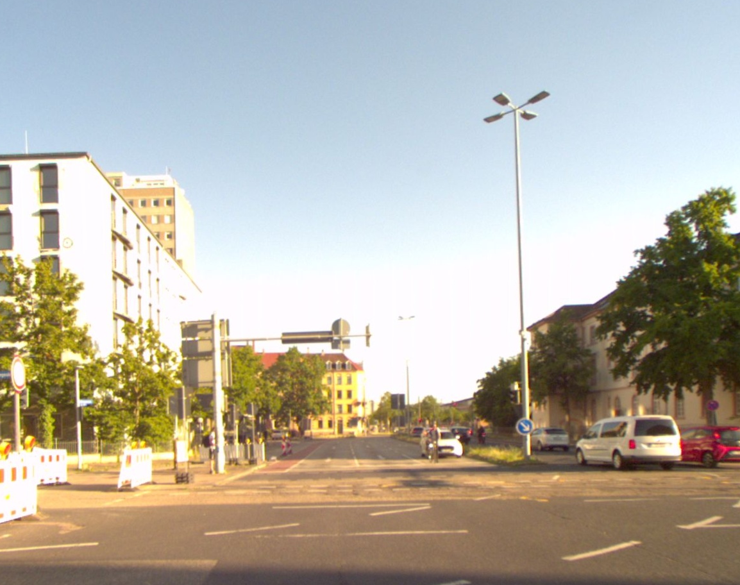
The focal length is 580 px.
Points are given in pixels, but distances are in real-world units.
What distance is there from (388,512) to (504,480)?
723 centimetres

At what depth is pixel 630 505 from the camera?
36.6 ft

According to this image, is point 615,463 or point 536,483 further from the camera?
point 615,463

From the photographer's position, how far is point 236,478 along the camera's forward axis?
63.2 feet

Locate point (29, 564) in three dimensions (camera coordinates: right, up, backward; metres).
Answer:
(-4.25, -3.29, -6.29)

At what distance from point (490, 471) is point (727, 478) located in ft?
21.7

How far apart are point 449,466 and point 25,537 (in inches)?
691

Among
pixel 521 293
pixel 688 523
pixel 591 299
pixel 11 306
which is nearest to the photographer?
pixel 688 523

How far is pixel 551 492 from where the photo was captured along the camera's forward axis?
44.5 ft

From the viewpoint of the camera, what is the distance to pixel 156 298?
4980 centimetres

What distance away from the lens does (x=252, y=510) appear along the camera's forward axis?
36.0 ft

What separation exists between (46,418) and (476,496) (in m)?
25.5

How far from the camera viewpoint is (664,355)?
40.6 meters

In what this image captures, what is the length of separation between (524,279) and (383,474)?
9943mm

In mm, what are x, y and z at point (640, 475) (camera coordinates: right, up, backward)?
(7921, -5486, -17539)

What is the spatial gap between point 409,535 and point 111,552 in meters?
4.18

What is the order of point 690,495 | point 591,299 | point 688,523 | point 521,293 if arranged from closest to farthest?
point 688,523, point 690,495, point 521,293, point 591,299

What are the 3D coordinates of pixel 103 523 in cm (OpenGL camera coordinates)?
(-489, -411, -952)

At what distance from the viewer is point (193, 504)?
1208 centimetres

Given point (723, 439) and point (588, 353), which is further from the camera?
point (588, 353)

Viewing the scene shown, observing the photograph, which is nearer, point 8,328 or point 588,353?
point 8,328

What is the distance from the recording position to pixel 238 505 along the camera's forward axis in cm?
1171

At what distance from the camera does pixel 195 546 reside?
24.4ft
